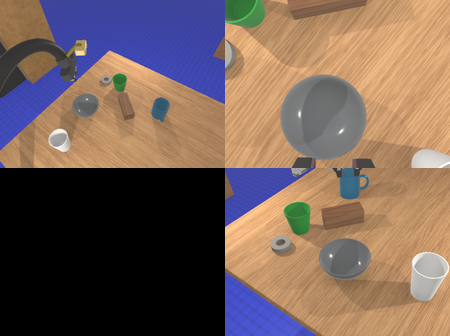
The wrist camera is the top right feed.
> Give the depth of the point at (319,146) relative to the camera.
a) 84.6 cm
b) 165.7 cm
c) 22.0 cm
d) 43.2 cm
d)
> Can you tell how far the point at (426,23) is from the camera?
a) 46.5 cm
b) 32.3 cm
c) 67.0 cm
a)
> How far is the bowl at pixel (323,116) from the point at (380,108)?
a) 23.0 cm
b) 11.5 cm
b)
